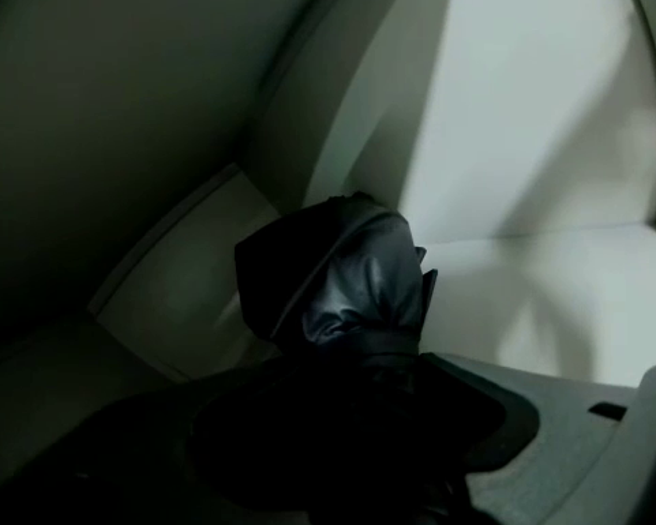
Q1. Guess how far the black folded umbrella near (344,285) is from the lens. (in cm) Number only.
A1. 10.1

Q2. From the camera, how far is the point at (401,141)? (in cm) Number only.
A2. 12.3

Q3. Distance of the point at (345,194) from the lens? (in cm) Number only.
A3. 20.1

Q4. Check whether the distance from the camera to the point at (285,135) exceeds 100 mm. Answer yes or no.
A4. Yes

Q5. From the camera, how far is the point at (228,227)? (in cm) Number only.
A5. 29.2

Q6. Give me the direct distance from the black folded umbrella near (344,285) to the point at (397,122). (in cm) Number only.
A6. 11.2

